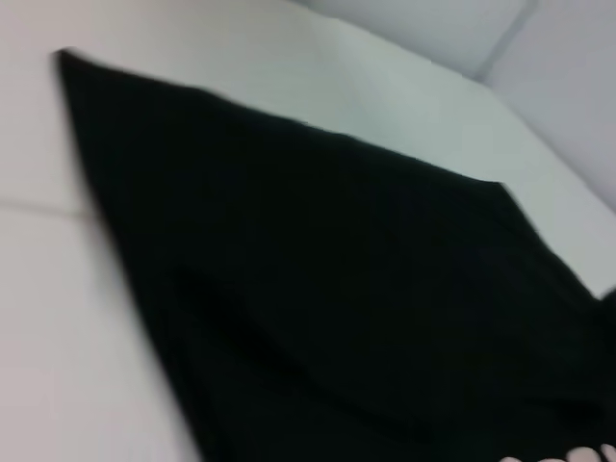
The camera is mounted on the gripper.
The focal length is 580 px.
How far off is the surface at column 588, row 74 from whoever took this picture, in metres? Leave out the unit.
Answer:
0.983
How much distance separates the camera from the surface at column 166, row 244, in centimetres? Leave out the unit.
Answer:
33.6
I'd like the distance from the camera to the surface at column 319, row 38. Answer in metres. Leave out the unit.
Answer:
0.810
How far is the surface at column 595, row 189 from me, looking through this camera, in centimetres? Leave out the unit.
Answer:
97.0
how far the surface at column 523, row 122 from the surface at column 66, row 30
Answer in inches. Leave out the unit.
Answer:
32.7
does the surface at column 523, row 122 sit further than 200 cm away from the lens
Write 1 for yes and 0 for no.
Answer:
0
